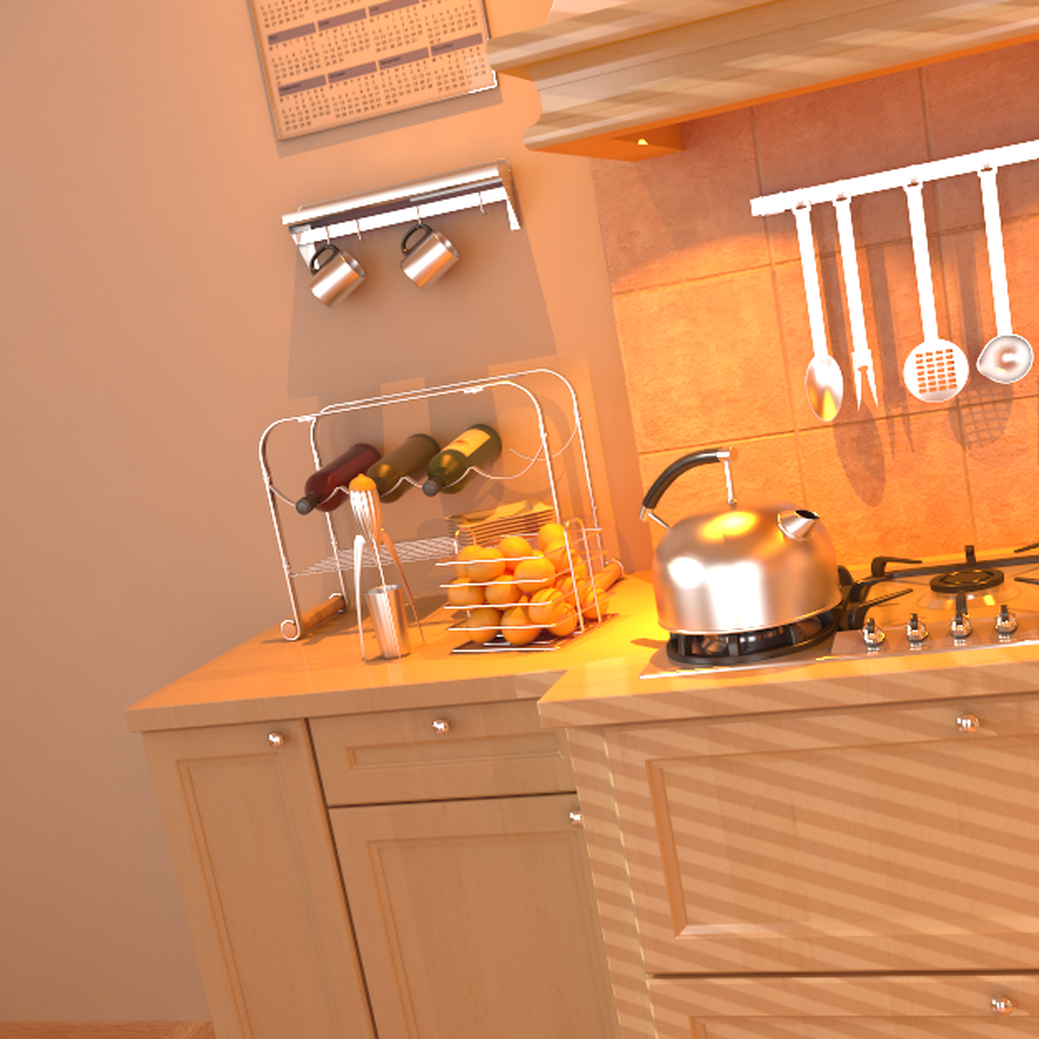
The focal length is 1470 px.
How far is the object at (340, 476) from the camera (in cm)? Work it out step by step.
Edge pixels: (299, 513), (374, 446)
Actual size ≈ 17.5 cm
Size in pixels = √((374 − 299)² + (513 − 446)²) = 101 px
Distance from the camera = focal length × actual size ÷ size in pixels = 1470 × 17.5 ÷ 101 = 254.7 cm
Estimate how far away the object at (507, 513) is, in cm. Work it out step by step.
Edge pixels: (448, 519), (551, 505)
Actual size ≈ 17.5 cm
Size in pixels = √((551 − 448)² + (519 − 505)²) = 104 px
Distance from the camera = focal length × actual size ÷ size in pixels = 1470 × 17.5 ÷ 104 = 247.4 cm
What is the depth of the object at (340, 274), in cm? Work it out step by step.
Edge pixels: (313, 294), (352, 256)
Actual size ≈ 9.6 cm
Size in pixels = √((352 − 313)² + (294 − 256)²) = 54 px
Distance from the camera = focal length × actual size ÷ size in pixels = 1470 × 9.6 ÷ 54 = 261.3 cm
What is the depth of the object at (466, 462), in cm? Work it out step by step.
Edge pixels: (422, 492), (497, 432)
Actual size ≈ 16.1 cm
Size in pixels = √((497 − 422)² + (492 − 432)²) = 96 px
Distance from the camera = focal length × actual size ÷ size in pixels = 1470 × 16.1 ÷ 96 = 246.5 cm
